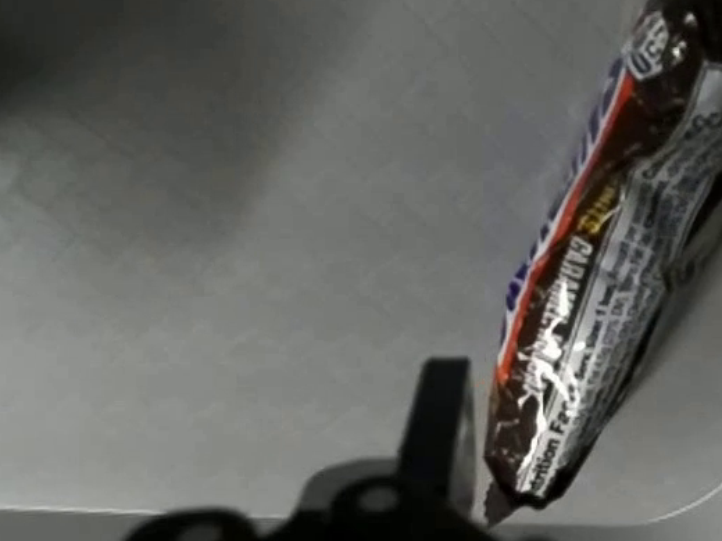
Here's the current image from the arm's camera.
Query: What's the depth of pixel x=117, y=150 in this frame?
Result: About 8.5 inches.
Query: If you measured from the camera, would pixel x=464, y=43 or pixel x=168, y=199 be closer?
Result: Pixel x=464, y=43.
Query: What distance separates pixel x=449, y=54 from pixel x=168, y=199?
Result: About 2.6 inches.
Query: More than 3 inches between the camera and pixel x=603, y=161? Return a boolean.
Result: True
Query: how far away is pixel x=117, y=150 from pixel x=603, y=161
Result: About 3.8 inches.
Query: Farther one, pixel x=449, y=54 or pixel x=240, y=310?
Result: Pixel x=240, y=310.
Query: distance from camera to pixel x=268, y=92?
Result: About 8.0 inches.
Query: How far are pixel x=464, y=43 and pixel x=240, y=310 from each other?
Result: About 3.2 inches.
